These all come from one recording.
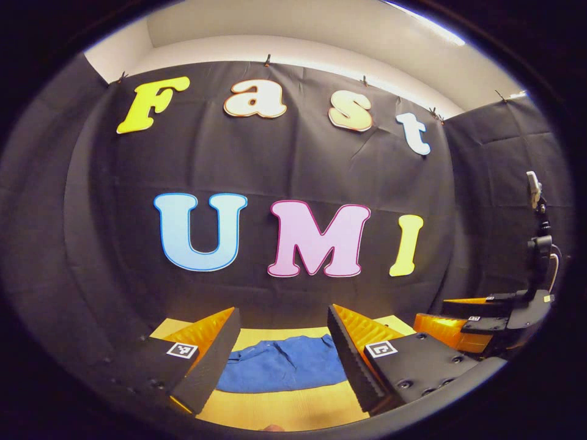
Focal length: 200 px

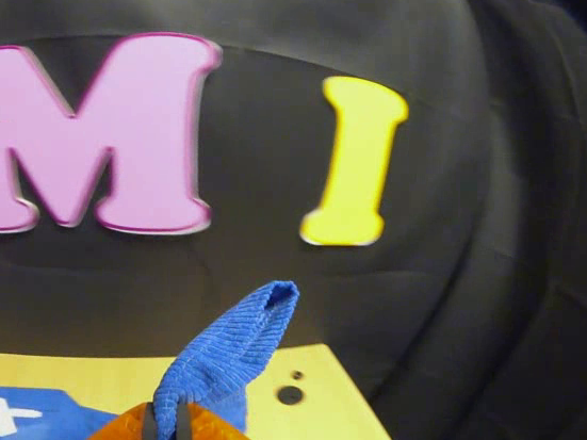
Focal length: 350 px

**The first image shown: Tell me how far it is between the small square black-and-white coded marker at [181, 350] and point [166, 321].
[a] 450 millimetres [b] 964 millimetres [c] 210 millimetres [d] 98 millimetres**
b

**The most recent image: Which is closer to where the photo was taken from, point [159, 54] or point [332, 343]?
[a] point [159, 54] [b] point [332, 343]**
a

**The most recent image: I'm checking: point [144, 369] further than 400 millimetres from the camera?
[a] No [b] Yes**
b

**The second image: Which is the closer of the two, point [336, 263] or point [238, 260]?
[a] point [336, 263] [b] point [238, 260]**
b

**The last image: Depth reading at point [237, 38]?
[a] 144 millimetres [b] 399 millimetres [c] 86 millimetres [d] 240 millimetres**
b

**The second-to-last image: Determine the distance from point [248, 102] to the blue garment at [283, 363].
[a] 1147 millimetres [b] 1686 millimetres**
a

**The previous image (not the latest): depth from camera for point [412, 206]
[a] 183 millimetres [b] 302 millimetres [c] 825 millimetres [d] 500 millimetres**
c

